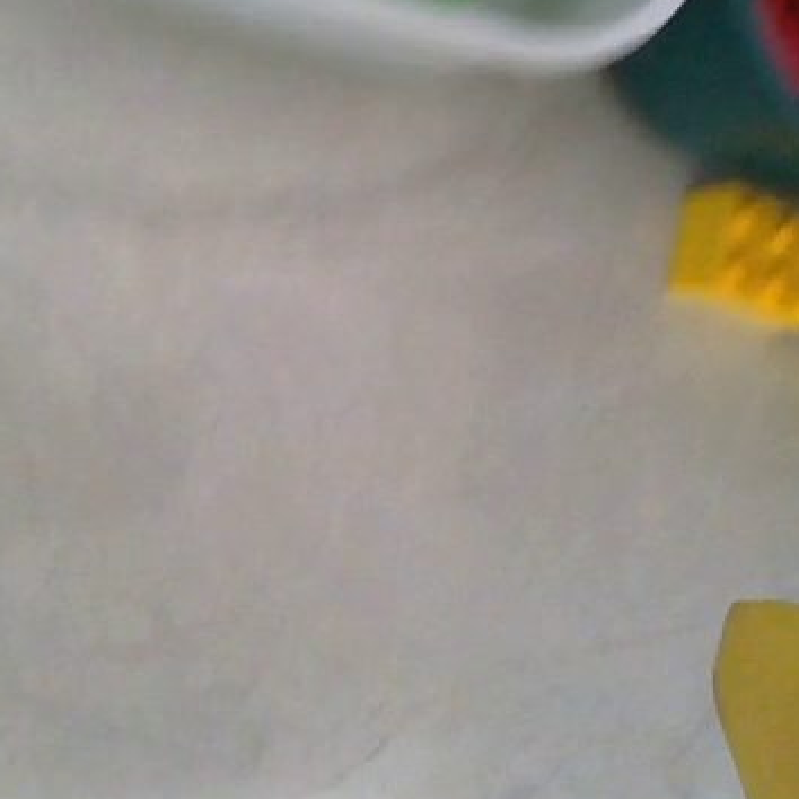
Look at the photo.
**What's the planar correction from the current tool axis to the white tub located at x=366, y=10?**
Right: 6 millimeters; up: 51 millimeters

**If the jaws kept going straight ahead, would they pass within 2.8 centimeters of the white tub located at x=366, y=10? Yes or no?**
No

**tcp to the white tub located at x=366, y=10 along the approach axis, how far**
~106 millimeters

